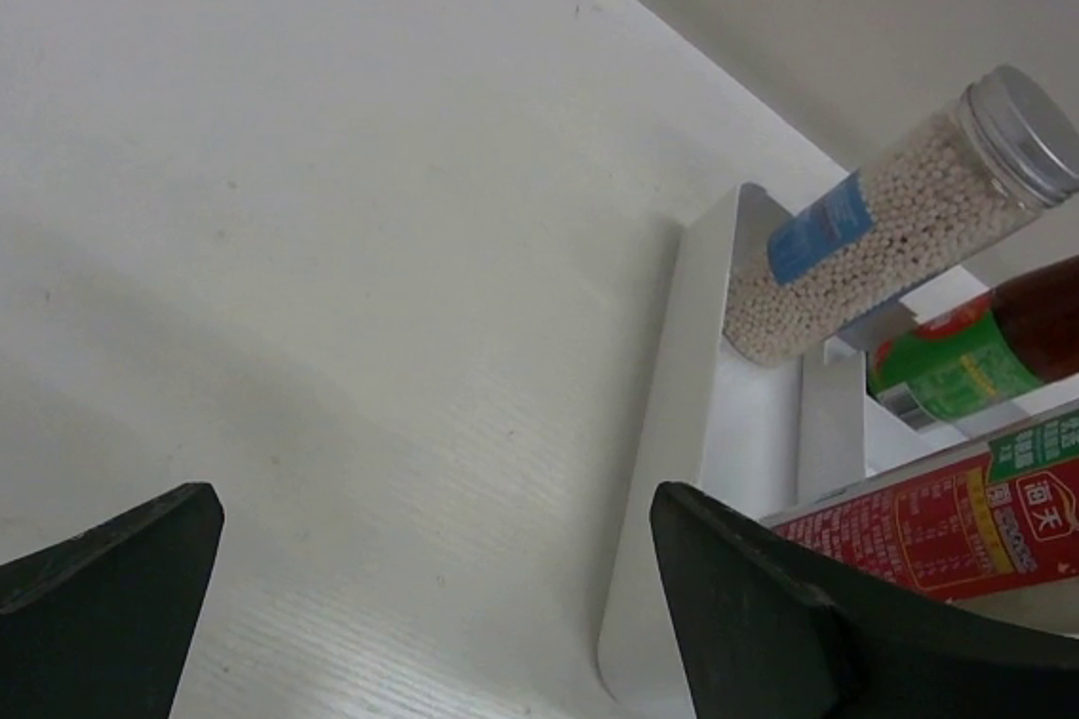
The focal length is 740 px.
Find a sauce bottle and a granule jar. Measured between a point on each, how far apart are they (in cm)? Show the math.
Sauce bottle: pixel (1009, 341), depth ≈ 33.7 cm
Granule jar: pixel (988, 164), depth ≈ 27.5 cm
Difference across the image ≈ 8.1 cm
Depth difference = 33.7 − 27.5 = 6.2 cm
Total distance = √(difference across the image² + depth difference²) = √(8.1² + 6.2²) = 10.2 cm
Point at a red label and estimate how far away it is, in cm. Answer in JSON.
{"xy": [950, 535], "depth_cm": 19.2}
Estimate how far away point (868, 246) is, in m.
0.32
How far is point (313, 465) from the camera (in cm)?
24.5
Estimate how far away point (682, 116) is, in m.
0.46
